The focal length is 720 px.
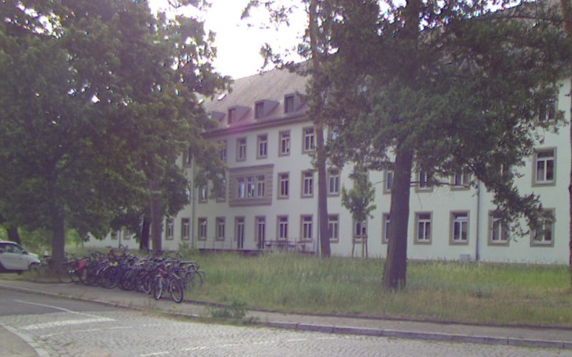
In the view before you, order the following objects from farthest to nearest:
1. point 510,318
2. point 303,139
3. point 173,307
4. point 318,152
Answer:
1. point 303,139
2. point 318,152
3. point 173,307
4. point 510,318

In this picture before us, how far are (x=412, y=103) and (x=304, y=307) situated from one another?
491 cm

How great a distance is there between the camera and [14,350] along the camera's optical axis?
10228 mm

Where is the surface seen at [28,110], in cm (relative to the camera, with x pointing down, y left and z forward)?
(-220, 868, 2443)

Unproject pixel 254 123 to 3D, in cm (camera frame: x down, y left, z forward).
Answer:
(-459, 274, 6343)

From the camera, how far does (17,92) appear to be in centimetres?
2530

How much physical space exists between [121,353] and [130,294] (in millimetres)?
10860

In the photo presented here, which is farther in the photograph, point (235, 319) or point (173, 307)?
point (173, 307)

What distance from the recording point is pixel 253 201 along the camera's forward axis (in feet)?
208

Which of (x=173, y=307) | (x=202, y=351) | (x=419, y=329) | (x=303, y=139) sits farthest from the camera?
(x=303, y=139)

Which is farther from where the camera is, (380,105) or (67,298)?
(67,298)

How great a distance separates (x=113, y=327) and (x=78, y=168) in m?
15.0

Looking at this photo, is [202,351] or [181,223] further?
[181,223]

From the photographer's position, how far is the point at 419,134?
14550 millimetres

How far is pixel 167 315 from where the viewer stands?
15375mm

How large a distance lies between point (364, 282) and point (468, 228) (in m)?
28.9

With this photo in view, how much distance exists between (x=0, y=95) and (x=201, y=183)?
33.0 m

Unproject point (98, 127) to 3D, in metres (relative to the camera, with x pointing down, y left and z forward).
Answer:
(-2.02, 7.86, 30.45)

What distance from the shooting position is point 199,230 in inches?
2745

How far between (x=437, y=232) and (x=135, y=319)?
121 ft

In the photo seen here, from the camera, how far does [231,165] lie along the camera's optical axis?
6593 centimetres

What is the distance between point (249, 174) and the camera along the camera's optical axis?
212ft

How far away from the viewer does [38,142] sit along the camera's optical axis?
27.7 m
